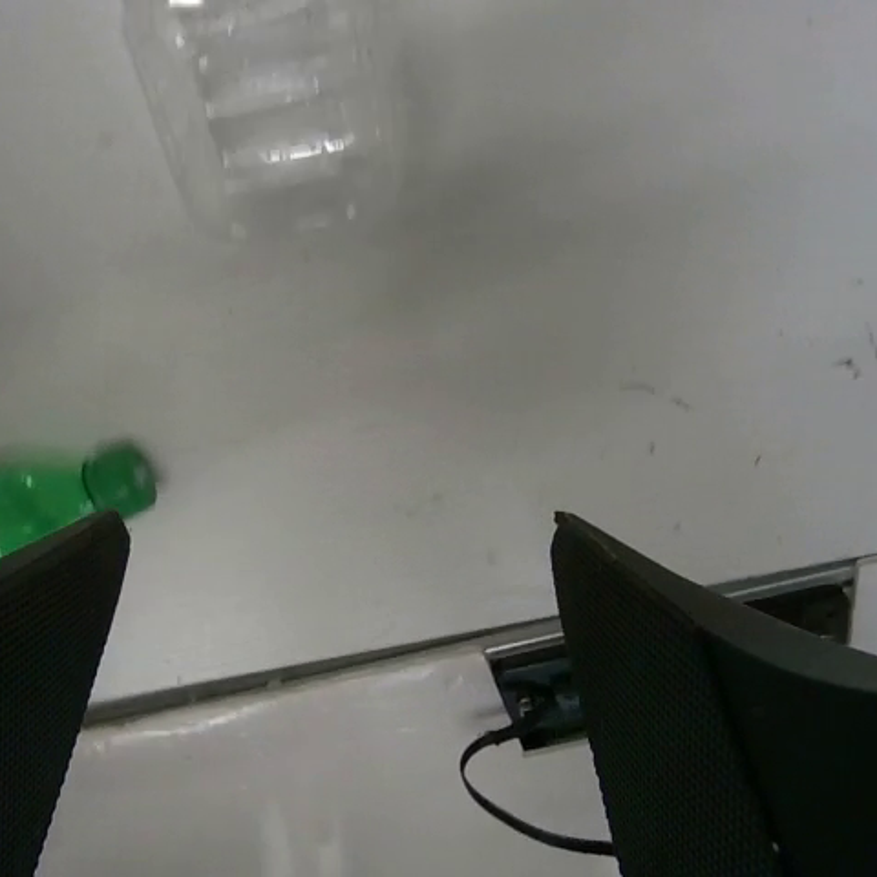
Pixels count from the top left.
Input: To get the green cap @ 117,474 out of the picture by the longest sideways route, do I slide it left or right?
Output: right
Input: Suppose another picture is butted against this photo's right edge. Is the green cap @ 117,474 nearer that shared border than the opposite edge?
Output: no
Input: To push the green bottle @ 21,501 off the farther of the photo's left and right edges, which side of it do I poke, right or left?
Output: left
